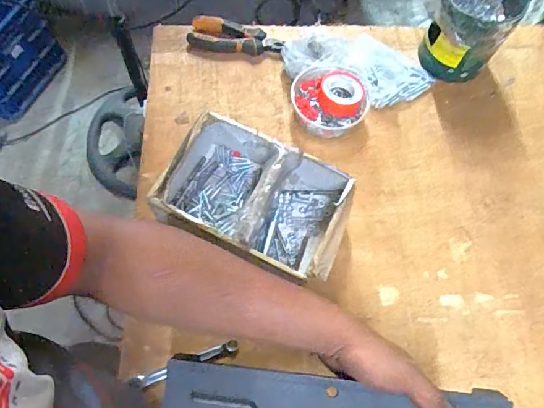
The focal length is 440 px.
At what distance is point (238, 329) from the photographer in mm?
403

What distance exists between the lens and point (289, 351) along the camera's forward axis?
1.750 ft

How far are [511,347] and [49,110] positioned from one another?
159.3cm

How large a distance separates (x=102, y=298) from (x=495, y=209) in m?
0.521

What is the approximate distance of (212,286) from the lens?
15.09 inches

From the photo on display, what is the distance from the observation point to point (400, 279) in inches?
22.72

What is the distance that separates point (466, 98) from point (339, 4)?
1321mm

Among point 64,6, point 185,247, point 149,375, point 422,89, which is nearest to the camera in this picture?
point 185,247

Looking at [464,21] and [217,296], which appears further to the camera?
[464,21]

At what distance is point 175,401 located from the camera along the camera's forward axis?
1.298ft

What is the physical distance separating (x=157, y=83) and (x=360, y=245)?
0.389 meters

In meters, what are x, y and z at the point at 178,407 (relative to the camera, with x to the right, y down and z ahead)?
(-0.085, 0.182, 0.395)

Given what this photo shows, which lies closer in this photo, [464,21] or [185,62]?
[464,21]

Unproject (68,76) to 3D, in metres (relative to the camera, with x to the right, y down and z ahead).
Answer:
(-0.756, -0.471, 1.598)

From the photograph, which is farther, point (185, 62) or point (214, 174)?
point (185, 62)

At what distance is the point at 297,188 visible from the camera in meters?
0.603

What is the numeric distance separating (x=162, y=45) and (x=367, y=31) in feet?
1.078

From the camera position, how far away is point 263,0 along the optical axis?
5.798 ft

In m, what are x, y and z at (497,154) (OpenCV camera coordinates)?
(0.330, -0.072, 0.659)

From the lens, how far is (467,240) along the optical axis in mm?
602

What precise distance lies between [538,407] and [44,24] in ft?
5.481

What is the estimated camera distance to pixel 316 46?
68.1cm

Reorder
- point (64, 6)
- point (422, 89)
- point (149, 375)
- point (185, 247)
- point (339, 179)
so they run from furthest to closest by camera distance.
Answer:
point (64, 6) → point (422, 89) → point (339, 179) → point (149, 375) → point (185, 247)
